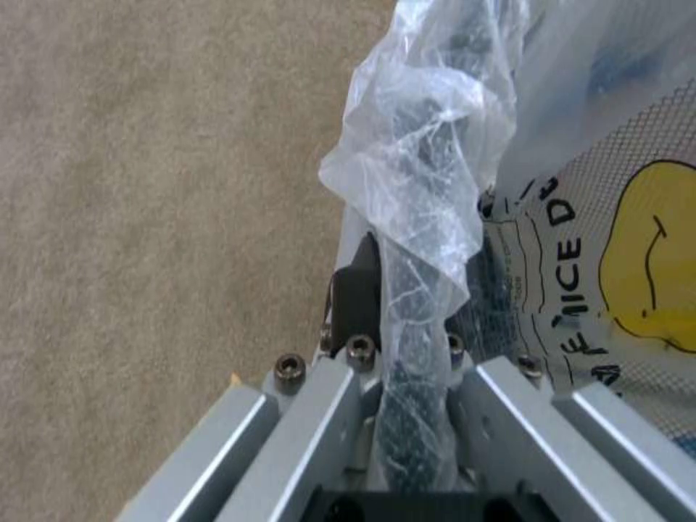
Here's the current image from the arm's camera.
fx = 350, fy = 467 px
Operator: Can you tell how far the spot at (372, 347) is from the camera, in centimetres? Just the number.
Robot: 10.3
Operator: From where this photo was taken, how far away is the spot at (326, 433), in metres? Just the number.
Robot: 0.076
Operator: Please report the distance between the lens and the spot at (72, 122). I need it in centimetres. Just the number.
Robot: 42.3
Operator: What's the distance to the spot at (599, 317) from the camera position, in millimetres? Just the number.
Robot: 227
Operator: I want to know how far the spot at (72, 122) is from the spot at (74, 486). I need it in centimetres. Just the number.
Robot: 30.8
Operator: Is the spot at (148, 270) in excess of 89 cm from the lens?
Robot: No
